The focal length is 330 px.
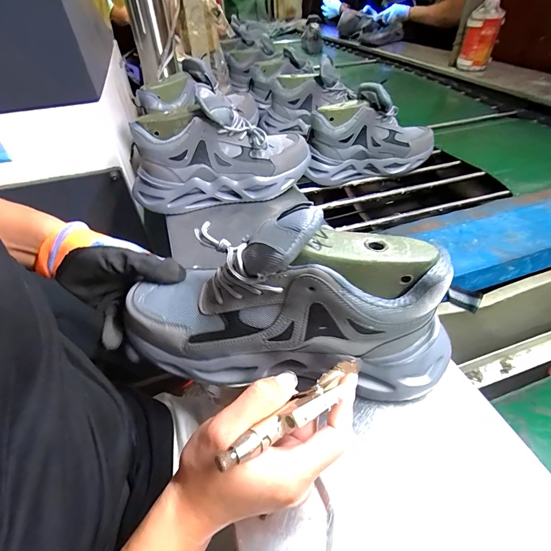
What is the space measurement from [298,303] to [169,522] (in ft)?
0.521

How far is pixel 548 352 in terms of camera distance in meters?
0.481

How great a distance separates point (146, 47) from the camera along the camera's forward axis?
1.006 metres

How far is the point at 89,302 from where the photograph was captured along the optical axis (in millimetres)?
337

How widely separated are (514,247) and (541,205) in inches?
5.89

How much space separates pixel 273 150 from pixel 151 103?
27.9cm

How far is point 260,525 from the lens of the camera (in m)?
0.234

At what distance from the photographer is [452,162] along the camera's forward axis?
2.354ft

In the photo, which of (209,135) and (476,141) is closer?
(209,135)

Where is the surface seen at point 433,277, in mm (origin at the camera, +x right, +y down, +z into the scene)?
(109, 1, 225)

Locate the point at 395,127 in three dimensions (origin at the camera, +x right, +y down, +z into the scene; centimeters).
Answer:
(23.9, -29.3, 64.7)

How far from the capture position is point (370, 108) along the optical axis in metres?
0.606

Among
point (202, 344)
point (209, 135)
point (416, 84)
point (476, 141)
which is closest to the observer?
point (202, 344)

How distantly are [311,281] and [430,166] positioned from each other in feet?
2.049

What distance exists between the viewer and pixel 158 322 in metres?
0.286

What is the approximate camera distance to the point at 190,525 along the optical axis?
193 millimetres

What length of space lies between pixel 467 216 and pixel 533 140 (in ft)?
1.508

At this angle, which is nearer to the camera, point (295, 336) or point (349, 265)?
point (349, 265)

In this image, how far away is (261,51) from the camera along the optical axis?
3.669 feet

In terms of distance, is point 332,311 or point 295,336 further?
point 295,336

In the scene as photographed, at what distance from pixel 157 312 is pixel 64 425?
0.347 ft

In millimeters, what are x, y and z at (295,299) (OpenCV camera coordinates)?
(15, 18, 244)

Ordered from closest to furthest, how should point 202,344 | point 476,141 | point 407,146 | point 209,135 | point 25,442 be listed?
point 25,442 < point 202,344 < point 209,135 < point 407,146 < point 476,141
